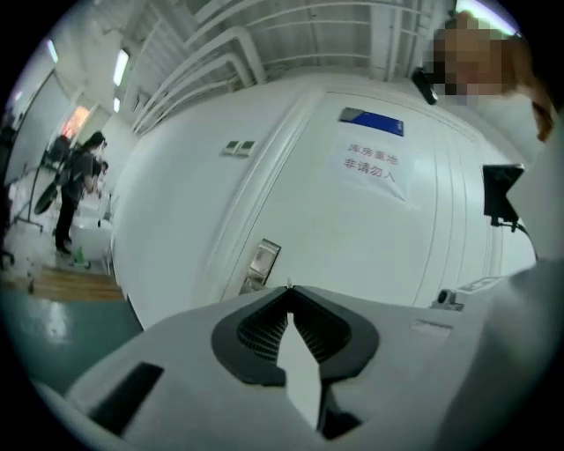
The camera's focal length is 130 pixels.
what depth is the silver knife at I can't spot any silver knife.
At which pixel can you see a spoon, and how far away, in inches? I'd need a view that shows the spoon, and this one doesn't.
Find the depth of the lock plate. 17 in
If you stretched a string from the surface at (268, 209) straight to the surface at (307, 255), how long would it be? 8 in
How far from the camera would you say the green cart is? I can't see the green cart here.
